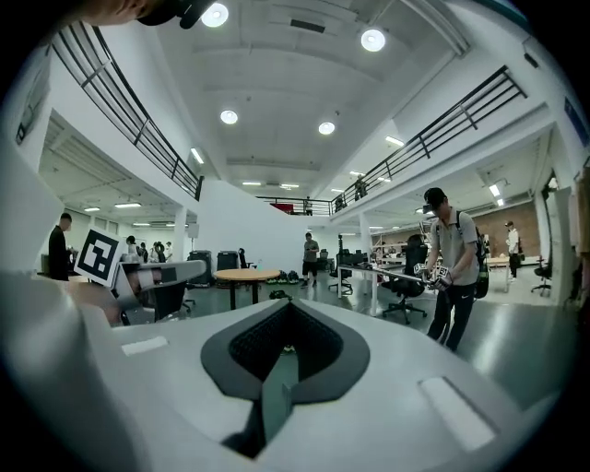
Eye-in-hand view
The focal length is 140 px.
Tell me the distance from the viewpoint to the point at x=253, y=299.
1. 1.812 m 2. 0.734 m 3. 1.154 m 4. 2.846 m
1.
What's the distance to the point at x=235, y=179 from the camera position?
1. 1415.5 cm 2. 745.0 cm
2.
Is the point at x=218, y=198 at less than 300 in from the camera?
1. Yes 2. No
1.
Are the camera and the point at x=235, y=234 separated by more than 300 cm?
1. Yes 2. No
1.
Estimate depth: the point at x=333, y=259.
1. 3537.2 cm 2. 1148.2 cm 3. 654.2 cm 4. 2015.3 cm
3.
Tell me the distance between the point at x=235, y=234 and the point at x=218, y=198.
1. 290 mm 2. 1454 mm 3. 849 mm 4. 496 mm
2.
